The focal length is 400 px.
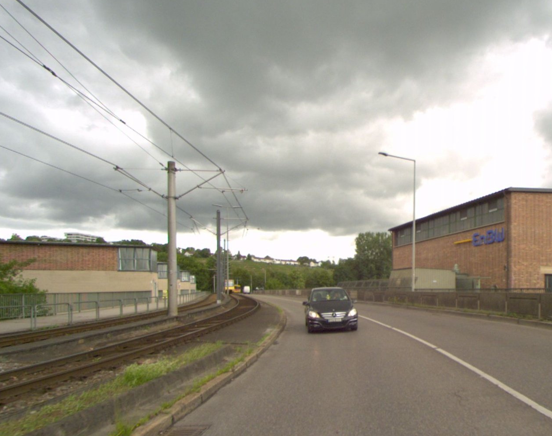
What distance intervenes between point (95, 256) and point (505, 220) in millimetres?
36665

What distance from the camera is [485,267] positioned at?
30.0m

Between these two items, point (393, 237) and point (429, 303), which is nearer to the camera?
point (429, 303)

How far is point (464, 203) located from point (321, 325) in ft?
84.6

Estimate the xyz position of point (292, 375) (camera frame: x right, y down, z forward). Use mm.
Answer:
(331, 3117, 7769)

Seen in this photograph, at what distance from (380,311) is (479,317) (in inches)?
343

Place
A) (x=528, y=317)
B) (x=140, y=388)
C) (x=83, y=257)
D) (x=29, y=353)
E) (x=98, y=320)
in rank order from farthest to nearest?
1. (x=83, y=257)
2. (x=98, y=320)
3. (x=528, y=317)
4. (x=29, y=353)
5. (x=140, y=388)

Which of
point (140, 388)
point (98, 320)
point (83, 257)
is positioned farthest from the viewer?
point (83, 257)

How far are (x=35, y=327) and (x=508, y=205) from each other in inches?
1156

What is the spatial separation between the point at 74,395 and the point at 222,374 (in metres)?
2.21

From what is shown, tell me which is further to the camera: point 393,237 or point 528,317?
point 393,237

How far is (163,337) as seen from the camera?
44.1 ft

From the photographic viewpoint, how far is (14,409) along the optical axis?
6007mm

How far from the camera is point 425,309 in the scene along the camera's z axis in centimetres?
2029

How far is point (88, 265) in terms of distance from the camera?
4209cm

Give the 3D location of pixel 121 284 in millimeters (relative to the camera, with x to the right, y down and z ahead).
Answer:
(-13833, 6610, 42094)

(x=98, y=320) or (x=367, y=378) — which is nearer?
(x=367, y=378)

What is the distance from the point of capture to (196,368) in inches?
281

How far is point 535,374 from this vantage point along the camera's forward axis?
19.0 ft

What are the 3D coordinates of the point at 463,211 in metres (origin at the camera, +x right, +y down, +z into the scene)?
(17.33, -0.95, 34.60)

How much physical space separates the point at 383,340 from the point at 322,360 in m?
3.10

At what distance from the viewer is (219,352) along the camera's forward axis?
28.8ft

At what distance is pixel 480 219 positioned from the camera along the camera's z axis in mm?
31740
